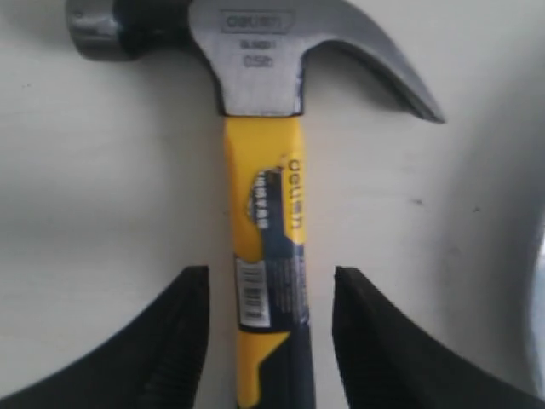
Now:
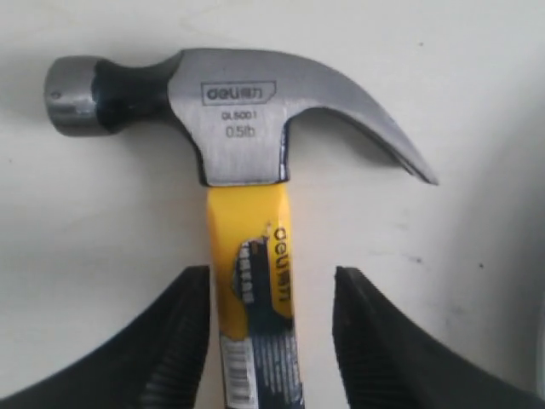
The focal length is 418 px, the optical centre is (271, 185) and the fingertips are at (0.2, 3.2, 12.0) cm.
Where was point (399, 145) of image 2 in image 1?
[409, 81]
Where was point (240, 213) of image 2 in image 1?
[256, 143]
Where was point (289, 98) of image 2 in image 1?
[307, 29]
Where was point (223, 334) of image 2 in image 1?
[239, 257]
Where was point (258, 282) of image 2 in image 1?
[273, 210]
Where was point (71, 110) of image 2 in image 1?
[93, 31]
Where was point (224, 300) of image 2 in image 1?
[240, 225]
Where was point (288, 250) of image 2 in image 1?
[301, 181]
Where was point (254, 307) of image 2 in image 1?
[268, 232]
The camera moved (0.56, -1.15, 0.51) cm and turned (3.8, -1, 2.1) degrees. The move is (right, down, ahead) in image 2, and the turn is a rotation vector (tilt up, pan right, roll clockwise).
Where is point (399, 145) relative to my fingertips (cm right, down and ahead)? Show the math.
Match in image 1: (409, 81)
Lens distortion: small
Corrected for the turn = (409, 81) rotated by (-3.8, 1, -2.1) degrees = (412, 104)
Disparity in y = 104 - 145 = -41 px
Pixels from centre = 104 - 185 = -81 px
Depth = (focal length * move down - pixels from centre * move ahead) / disparity = (418 * (-1.15) - (-81) * 0.51) / (-41) = (-480.7 - (-41.31)) / (-41) = -439.39 / (-41) = 10.7 cm
Right of the camera = (x - centre x) * depth / focal length = (399 - 271) * 10.7 / 418 = 3.3 cm
Down from the camera = (y - centre y) * depth / focal length = (145 - 185) * 10.7 / 418 = -1.0 cm
From the fingertips = (right, down, depth) - fingertips = (3.3, -1.0, 10.7) - (0.2, 3.2, 12.0) = (3.1, -4.2, -1.3) cm
If I closed now, would that point be between the fingertips? no
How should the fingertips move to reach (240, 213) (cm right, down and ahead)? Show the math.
Match in image 1: (256, 143)
Lens distortion: small
Corrected for the turn = (256, 143) rotated by (-3.8, 1, -2.1) degrees = (262, 171)
Disparity in y = 171 - 213 = -42 px
Pixels from centre = 171 - 185 = -14 px
Depth = (focal length * move down - pixels from centre * move ahead) / disparity = (418 * (-1.15) - (-14) * 0.51) / (-42) = (-480.7 - (-7.14)) / (-42) = -473.56 / (-42) = 11.3 cm
Right of the camera = (x - centre x) * depth / focal length = (240 - 271) * 11.3 / 418 = -0.8 cm
Down from the camera = (y - centre y) * depth / focal length = (213 - 185) * 11.3 / 418 = 0.8 cm
From the fingertips = (right, down, depth) - fingertips = (-0.8, 0.8, 11.3) - (0.2, 3.2, 12.0) = (-1.0, -2.4, -0.7) cm
If I closed now, would that point be between the fingertips? no
